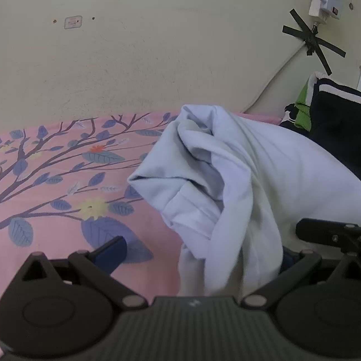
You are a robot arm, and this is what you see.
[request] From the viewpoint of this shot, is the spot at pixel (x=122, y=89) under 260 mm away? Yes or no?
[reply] no
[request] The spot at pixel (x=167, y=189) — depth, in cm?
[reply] about 12.6 cm
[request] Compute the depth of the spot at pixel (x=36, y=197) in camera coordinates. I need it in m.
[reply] about 0.190 m
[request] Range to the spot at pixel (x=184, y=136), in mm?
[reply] about 136 mm
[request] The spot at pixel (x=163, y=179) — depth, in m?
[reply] about 0.126 m
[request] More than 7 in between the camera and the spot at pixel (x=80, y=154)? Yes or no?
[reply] yes
